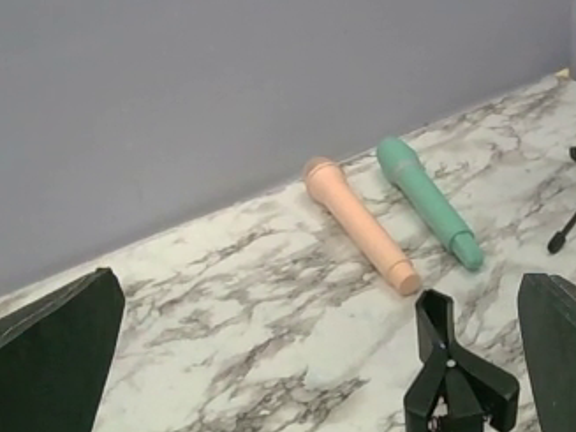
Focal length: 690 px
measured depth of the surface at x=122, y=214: 31.9 in.
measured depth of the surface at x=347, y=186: 31.0 in.
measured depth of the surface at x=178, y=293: 28.9 in.
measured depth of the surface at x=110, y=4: 27.3 in.
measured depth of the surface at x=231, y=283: 28.9 in.
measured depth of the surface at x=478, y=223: 29.4 in.
